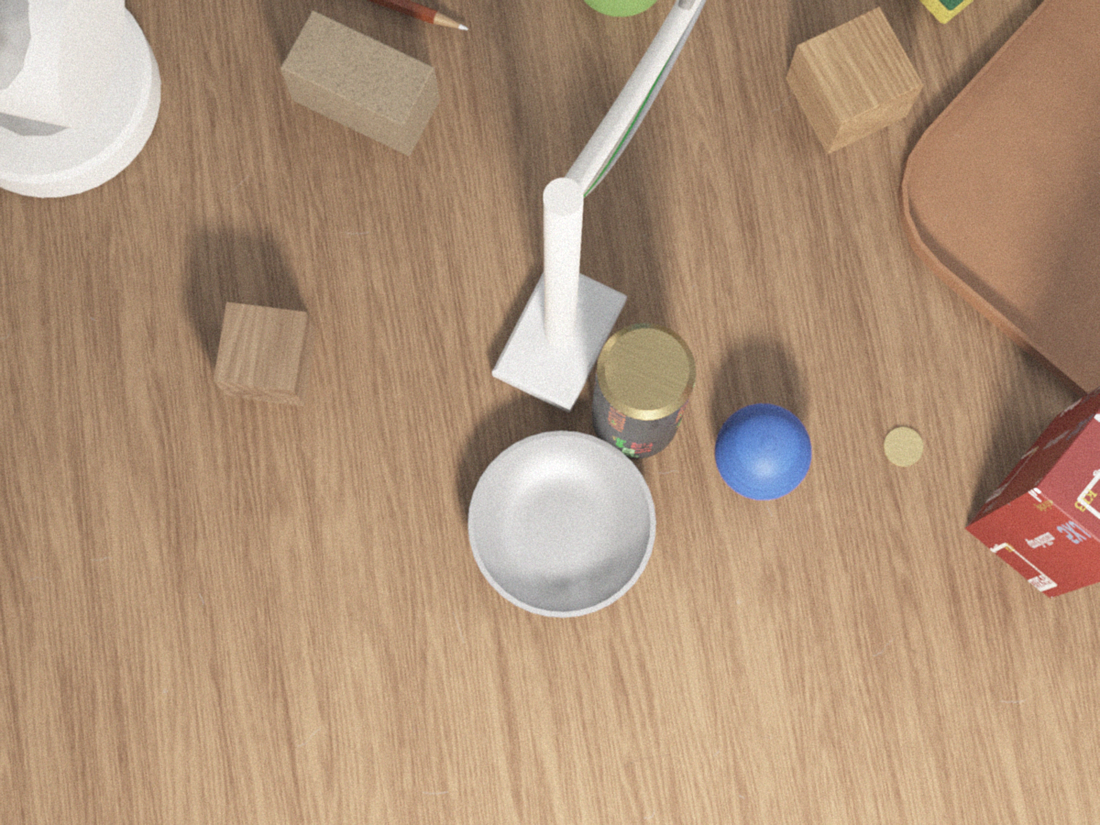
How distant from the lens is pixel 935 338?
1097 millimetres

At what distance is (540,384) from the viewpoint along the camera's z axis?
1.076 metres

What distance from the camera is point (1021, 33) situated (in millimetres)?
1125

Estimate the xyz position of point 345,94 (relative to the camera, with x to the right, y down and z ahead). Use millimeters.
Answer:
(-122, -189, 1068)

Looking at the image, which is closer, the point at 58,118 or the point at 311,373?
the point at 58,118

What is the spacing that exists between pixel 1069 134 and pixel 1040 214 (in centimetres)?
5.6

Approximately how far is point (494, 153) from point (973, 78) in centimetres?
30.1

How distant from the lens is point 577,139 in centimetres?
112.1

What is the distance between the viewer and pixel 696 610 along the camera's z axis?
1065 millimetres

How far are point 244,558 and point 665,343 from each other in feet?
0.970

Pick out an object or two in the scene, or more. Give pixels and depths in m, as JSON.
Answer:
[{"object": "can", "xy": [642, 389], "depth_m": 0.954}, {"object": "ball", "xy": [763, 451], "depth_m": 1.027}]

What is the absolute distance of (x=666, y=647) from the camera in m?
1.061

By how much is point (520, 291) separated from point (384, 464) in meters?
0.134

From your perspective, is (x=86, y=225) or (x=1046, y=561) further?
(x=86, y=225)

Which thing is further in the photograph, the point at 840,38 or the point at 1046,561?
the point at 840,38

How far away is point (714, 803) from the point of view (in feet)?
3.425

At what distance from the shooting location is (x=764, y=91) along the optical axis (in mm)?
1128

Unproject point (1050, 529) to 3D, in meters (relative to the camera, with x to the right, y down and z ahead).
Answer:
(0.266, 0.062, 0.956)
